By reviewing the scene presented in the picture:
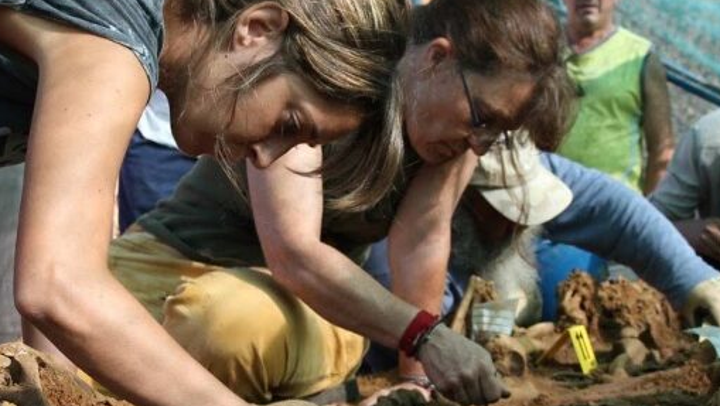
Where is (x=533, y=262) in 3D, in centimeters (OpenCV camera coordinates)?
(67, 23, 510)

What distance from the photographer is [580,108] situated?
19.5 ft

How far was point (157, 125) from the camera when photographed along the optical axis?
4984 millimetres

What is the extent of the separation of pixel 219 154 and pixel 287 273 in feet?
3.27

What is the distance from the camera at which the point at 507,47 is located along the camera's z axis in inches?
143

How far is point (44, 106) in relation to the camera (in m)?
2.10

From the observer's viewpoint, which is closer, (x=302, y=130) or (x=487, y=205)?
(x=302, y=130)

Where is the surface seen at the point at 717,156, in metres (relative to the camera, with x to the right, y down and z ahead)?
(1.56, -0.20, 5.78)

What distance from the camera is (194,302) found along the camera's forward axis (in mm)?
3674

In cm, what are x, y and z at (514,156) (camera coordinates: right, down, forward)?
(48, -14, 416)

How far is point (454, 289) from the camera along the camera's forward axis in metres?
4.81

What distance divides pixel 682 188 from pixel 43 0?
4.19 m

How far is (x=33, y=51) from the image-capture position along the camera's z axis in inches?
86.8

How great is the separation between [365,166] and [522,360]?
3.37 ft

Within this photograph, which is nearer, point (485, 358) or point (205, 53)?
point (205, 53)

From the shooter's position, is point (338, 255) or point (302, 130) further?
point (338, 255)

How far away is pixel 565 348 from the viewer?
4552 millimetres

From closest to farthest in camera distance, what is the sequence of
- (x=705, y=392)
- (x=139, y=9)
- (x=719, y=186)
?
(x=139, y=9)
(x=705, y=392)
(x=719, y=186)

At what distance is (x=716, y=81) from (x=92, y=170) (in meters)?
6.11

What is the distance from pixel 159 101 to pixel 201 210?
1059 mm

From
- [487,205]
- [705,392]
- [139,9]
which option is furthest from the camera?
[487,205]

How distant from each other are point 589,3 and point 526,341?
6.73ft

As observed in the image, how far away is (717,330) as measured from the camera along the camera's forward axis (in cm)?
398
